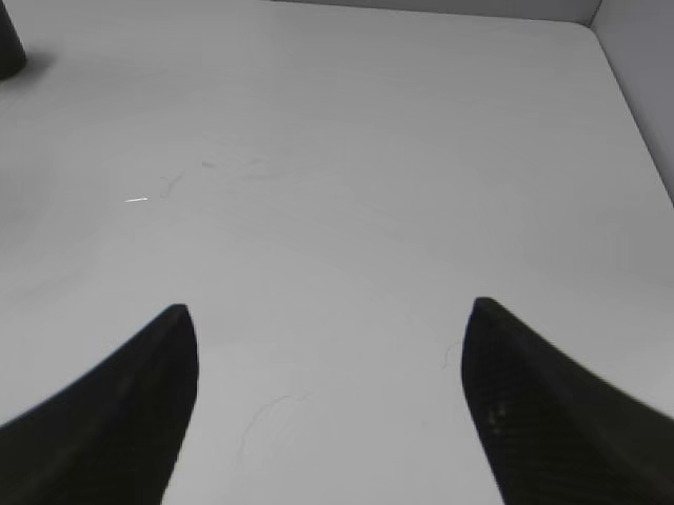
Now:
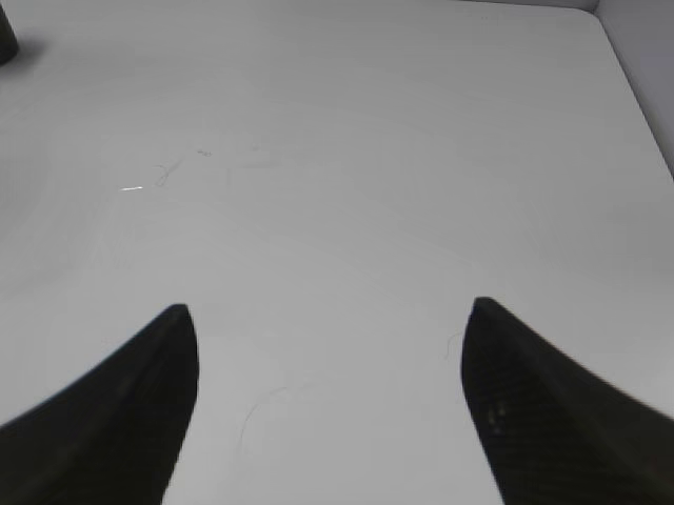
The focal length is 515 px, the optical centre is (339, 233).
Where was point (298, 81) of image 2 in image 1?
[299, 94]
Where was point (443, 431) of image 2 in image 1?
[440, 439]
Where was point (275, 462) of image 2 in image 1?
[275, 469]
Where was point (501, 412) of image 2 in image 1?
on the gripper
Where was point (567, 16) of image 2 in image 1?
[562, 29]
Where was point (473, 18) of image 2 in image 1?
[470, 31]
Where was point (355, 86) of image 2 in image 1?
[354, 99]
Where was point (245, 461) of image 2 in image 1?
[246, 468]
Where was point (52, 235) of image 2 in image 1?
[57, 245]
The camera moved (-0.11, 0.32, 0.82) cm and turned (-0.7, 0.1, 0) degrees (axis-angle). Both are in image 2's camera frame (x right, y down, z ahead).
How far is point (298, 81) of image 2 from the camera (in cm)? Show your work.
Match in image 1: (299, 94)
Lens distortion: small
Corrected for the turn = (299, 94) rotated by (0.7, -0.1, 0) degrees = (298, 87)
Disparity in y = 87 - 81 = 6 px, too small to triangulate
Depth by eye ≈ 50.7 cm
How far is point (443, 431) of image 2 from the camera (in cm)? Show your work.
Match in image 1: (440, 439)
Lens distortion: small
Corrected for the turn = (440, 439) rotated by (0.7, -0.1, 0) degrees = (439, 432)
Disparity in x = 439 - 443 = -4 px, too small to triangulate
Depth by eye ≈ 30.6 cm
